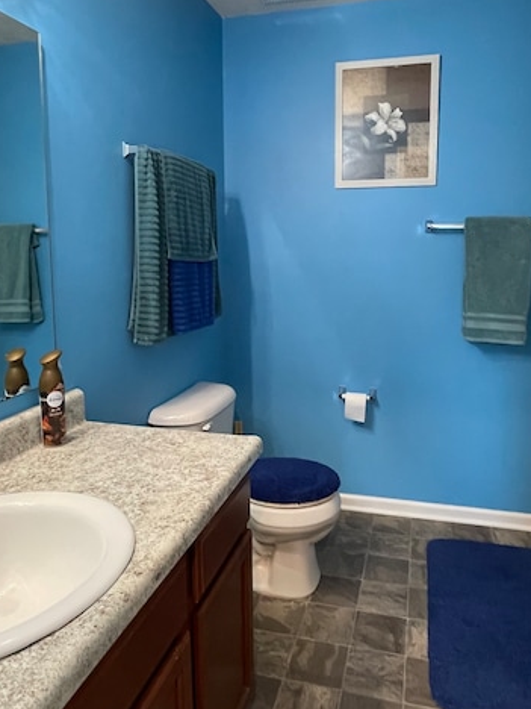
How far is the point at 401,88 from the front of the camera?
213 centimetres

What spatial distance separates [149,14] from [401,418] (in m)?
2.00

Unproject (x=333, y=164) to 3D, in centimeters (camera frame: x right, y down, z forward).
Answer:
(32, -90, 229)

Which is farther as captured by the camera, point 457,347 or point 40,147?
point 457,347

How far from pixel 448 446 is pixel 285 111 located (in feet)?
5.77

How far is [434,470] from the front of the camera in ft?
8.12

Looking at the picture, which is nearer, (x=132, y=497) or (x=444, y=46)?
(x=132, y=497)

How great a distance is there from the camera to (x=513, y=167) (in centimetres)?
208

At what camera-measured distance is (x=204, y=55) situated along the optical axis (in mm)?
2173

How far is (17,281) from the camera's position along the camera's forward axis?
1328mm

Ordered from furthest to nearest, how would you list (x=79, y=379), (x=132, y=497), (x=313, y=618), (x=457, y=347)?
(x=457, y=347) → (x=313, y=618) → (x=79, y=379) → (x=132, y=497)

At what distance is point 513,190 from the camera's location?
6.90 feet

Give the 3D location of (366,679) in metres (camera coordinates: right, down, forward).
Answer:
(0.32, 0.98, 1.68)

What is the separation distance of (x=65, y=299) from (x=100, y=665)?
0.98 m

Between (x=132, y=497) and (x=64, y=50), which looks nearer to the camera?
(x=132, y=497)

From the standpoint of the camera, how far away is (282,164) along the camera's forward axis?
2365 millimetres

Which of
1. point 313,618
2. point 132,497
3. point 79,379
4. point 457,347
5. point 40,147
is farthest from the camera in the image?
point 457,347

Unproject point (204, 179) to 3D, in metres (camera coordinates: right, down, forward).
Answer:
(-0.25, -0.74, 2.08)

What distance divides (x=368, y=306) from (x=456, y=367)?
49cm

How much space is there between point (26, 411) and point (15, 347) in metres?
0.17

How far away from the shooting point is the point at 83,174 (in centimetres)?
151

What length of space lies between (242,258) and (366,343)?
0.74 meters

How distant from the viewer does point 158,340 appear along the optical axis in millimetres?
1810
